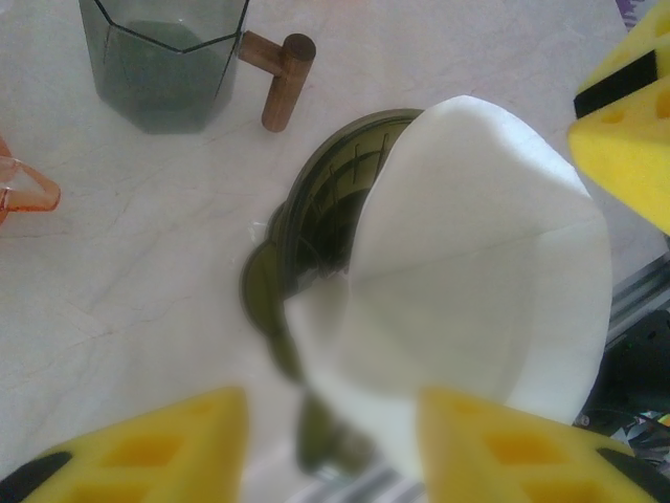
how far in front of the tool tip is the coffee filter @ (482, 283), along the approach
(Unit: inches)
2.2
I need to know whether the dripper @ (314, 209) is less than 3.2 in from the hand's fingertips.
yes
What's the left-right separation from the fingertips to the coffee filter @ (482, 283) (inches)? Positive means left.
-2.1
